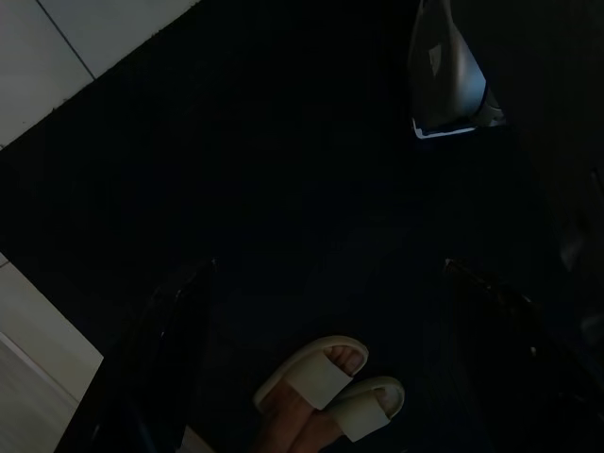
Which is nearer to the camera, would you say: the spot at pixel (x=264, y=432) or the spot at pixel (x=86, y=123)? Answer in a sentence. Of the spot at pixel (x=264, y=432) and the spot at pixel (x=86, y=123), the lower depth value goes to the spot at pixel (x=86, y=123).
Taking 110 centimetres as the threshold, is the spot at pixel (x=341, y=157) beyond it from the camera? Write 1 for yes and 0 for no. 0
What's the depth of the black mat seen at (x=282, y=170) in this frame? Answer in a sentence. Along the camera's viewing axis, the black mat seen at (x=282, y=170) is 50.1 centimetres out.
